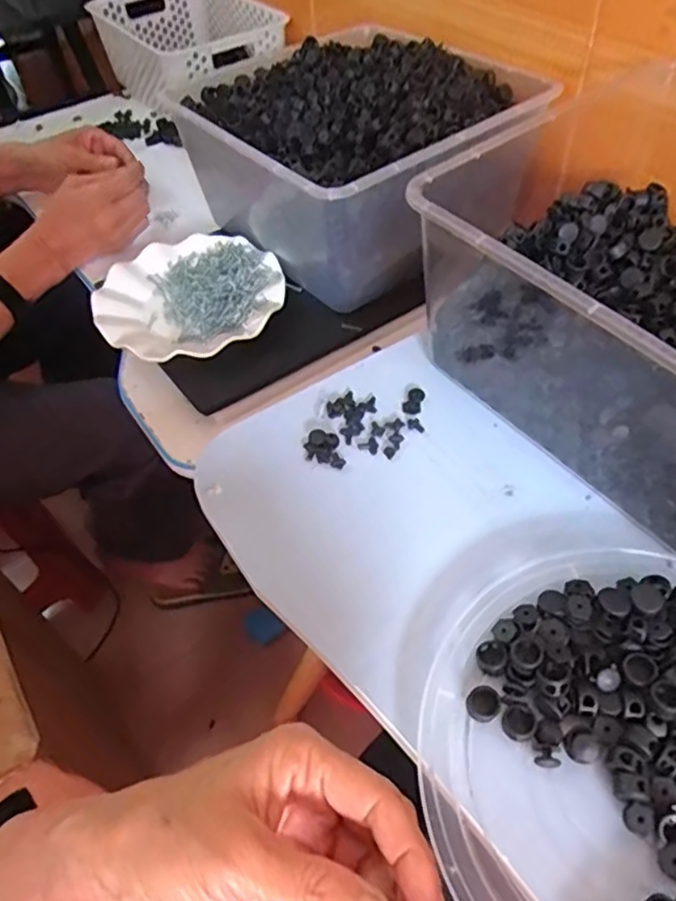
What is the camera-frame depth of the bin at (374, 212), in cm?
67.4
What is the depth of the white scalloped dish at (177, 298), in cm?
63.6
